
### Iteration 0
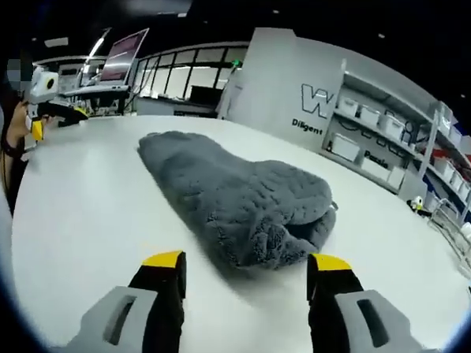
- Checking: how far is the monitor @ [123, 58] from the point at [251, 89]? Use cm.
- 258.0 cm
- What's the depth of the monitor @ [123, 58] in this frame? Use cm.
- 42.7 cm.
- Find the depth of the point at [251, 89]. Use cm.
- The point at [251, 89] sits about 266.7 cm away.
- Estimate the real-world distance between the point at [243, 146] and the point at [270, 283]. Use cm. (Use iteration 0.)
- The distance is about 47.8 cm.
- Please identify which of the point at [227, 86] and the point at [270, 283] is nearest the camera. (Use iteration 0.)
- The point at [270, 283] sits closer.

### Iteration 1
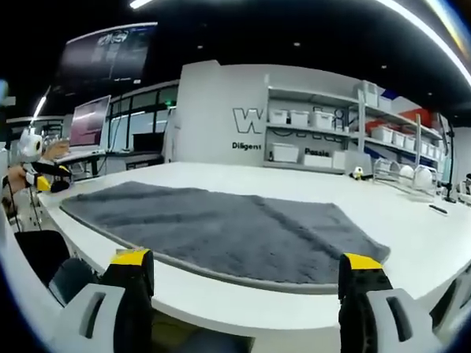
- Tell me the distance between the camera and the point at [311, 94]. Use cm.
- I'd say 209.0 cm.
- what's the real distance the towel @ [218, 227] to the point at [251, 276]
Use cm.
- roughly 13.5 cm
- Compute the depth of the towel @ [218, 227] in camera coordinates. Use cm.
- Roughly 29.4 cm.
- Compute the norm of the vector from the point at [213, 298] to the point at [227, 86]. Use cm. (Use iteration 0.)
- I'd say 285.4 cm.
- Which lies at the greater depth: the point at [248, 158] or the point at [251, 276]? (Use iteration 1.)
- I'd go with the point at [248, 158].
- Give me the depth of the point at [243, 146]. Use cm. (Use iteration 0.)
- Around 55.6 cm.
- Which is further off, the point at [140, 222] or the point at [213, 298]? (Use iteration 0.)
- The farther one is the point at [140, 222].
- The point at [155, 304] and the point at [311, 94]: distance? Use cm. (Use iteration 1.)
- roughly 268.2 cm
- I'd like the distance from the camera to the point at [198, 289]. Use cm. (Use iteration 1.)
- 14.6 cm or so.
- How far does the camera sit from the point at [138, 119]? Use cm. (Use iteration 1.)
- Somewhere near 394.2 cm.
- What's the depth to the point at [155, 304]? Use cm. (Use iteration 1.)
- 11.8 cm.
